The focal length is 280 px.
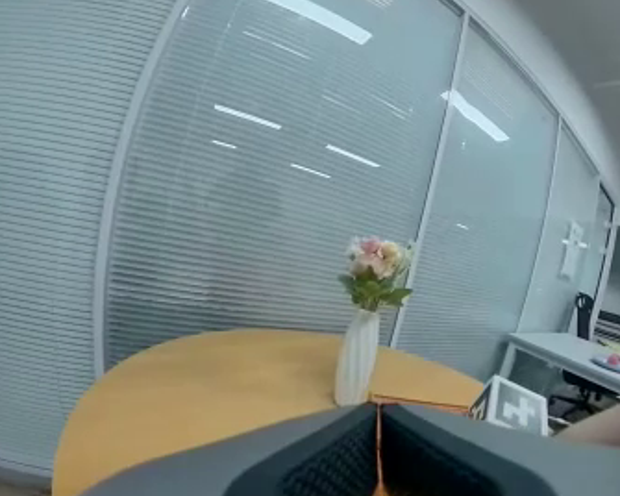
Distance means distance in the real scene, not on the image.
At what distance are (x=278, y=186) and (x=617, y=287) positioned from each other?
15.094ft

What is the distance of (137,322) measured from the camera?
82.6cm

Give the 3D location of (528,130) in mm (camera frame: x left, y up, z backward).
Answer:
(-1272, 749, -1306)

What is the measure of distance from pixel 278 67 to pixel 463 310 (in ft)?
4.42

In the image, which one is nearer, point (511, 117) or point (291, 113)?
point (291, 113)

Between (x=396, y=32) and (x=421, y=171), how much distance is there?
1.963 feet

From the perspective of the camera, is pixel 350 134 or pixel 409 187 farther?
pixel 409 187

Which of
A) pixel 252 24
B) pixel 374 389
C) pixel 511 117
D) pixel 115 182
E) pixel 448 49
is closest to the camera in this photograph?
pixel 374 389

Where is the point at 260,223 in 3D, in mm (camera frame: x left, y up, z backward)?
(162, 81, -916)

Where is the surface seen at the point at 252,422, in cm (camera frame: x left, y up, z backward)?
(10.8, -29.6, -43.2)

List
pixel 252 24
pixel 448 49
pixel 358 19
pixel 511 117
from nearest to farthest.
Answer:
pixel 252 24, pixel 358 19, pixel 448 49, pixel 511 117

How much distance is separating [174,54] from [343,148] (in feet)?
2.05

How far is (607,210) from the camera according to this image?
2055mm

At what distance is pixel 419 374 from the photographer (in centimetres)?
74.8

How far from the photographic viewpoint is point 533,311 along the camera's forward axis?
5.124ft

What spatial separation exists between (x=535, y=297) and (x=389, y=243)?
5.839 ft

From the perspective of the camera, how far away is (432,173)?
1099mm

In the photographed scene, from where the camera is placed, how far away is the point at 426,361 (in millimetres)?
851

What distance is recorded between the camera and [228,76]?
2.691 feet

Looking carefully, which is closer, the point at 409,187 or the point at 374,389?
the point at 374,389

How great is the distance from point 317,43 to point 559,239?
81.37 inches

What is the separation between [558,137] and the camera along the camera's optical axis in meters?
1.43

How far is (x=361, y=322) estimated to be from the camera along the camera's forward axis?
20.26 inches
